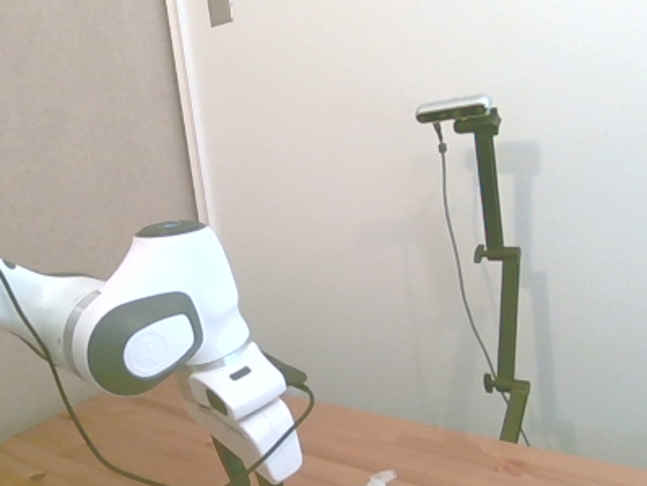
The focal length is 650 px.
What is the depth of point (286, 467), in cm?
61.3
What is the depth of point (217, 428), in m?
0.696
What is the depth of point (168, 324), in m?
0.556
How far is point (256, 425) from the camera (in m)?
0.597
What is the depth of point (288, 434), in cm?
60.9
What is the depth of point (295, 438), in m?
0.613
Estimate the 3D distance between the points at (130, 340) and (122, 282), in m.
0.056
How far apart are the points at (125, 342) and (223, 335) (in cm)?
11.2
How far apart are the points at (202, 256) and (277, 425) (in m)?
0.172
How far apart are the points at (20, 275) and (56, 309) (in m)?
0.047
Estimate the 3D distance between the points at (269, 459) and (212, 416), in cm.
11.2
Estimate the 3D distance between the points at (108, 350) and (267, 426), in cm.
16.7
